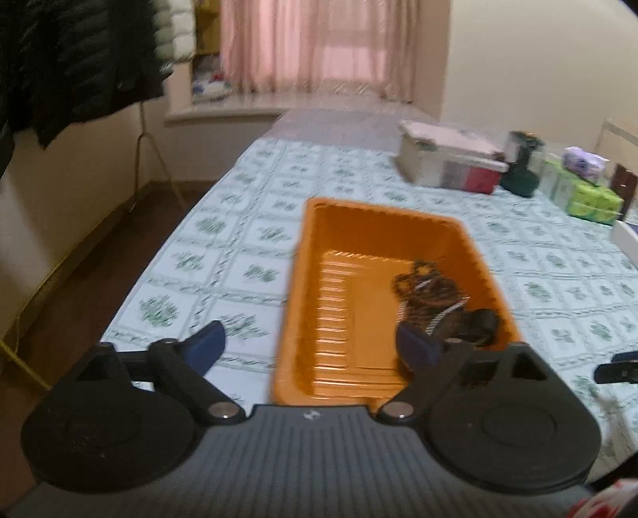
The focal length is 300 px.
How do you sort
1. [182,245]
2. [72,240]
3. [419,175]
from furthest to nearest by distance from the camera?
[72,240]
[419,175]
[182,245]

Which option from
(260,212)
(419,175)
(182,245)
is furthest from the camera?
(419,175)

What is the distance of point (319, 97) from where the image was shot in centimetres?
175.7

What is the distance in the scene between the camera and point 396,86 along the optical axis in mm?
1825

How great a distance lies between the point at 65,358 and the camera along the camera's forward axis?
0.709 meters

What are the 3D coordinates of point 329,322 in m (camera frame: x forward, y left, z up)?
(0.299, -0.018, -0.072)

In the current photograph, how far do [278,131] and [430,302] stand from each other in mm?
773

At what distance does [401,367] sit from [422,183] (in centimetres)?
47.1

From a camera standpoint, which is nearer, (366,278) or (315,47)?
(366,278)

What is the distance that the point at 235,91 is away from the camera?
75.19 inches

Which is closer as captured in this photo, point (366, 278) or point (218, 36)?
point (366, 278)

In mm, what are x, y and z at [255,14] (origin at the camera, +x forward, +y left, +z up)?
(1595, 400, 1697)

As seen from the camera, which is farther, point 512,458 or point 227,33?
point 227,33

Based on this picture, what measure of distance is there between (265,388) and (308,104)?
1.544 metres

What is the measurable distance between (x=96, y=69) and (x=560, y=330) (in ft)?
3.439

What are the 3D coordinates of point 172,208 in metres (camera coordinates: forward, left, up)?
(1.471, 0.750, 0.237)

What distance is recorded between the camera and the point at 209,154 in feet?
4.978

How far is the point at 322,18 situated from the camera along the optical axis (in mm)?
1621

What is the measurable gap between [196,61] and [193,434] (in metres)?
2.251

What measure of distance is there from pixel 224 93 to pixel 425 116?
1243 mm

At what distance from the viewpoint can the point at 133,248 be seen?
1192mm

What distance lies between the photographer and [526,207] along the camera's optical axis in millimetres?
567

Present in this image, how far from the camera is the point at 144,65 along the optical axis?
0.648m
